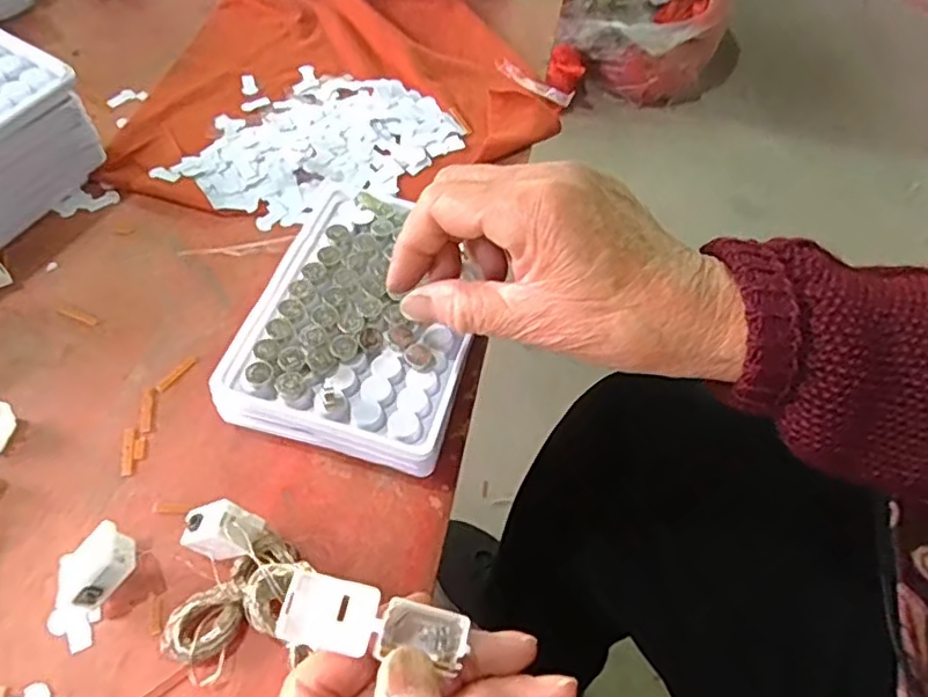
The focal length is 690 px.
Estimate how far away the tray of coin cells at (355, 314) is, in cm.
31.7
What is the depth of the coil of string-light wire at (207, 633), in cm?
24.8
